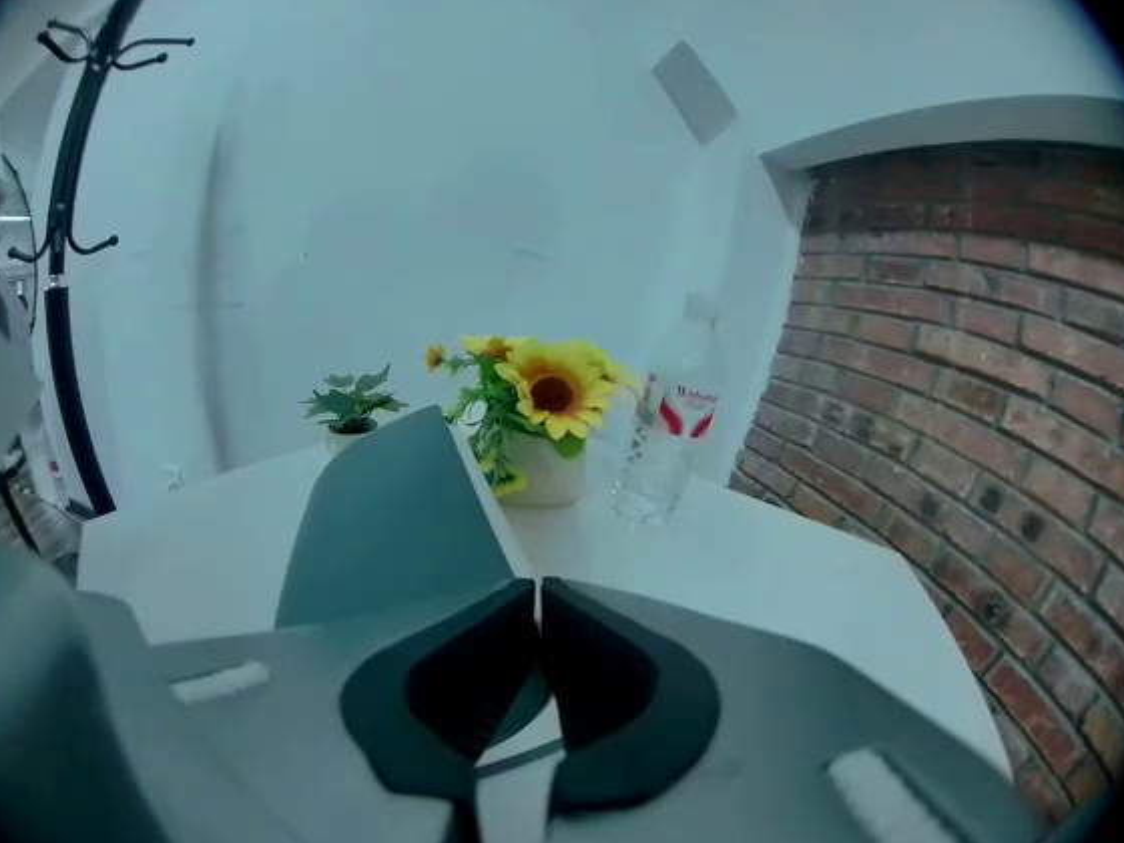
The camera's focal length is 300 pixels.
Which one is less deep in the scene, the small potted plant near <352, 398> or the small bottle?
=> the small bottle
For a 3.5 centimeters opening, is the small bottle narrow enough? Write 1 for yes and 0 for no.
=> 0
